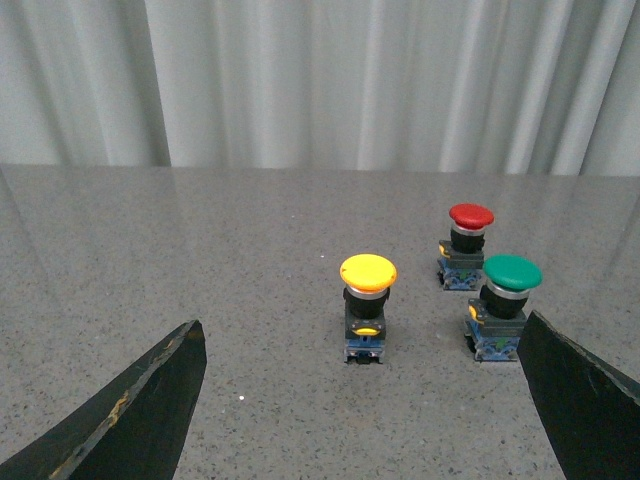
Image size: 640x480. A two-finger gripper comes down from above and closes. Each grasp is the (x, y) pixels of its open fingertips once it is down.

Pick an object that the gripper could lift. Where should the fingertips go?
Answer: [[460, 290], [548, 316]]

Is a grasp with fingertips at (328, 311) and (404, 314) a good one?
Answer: Yes

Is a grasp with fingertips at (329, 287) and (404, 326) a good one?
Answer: Yes

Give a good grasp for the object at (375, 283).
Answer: [[324, 301], [407, 309]]

